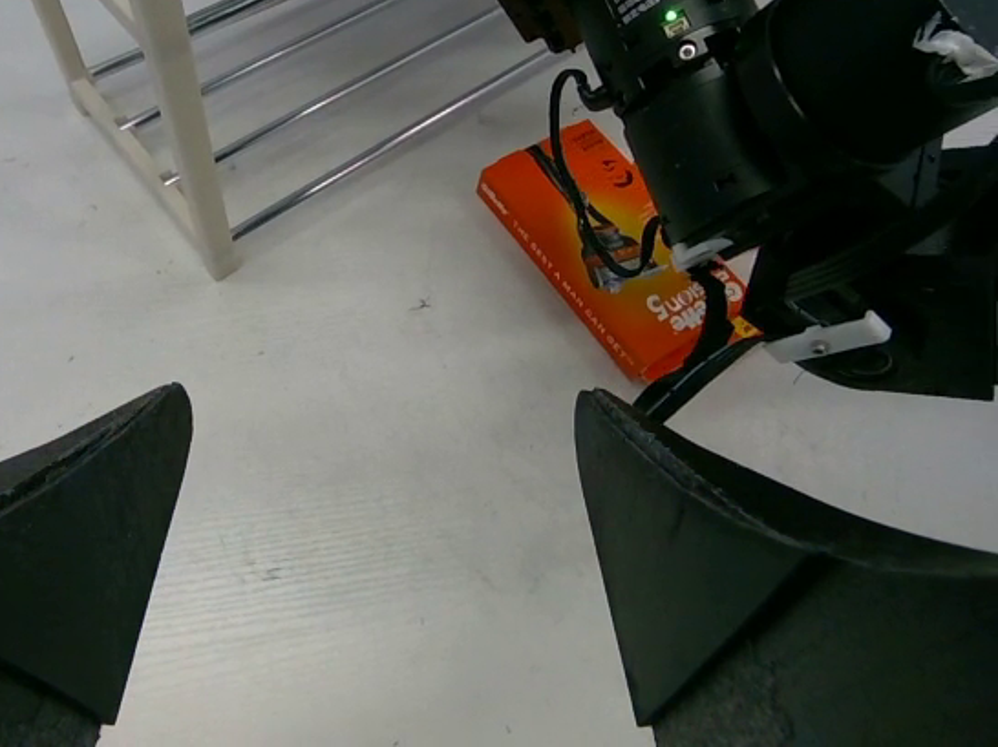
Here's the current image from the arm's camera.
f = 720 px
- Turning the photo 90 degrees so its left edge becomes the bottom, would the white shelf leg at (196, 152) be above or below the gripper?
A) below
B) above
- A)
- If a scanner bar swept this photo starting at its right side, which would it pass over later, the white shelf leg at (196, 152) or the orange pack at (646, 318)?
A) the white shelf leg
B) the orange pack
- A)
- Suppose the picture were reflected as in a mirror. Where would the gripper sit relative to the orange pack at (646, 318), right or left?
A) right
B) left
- A)
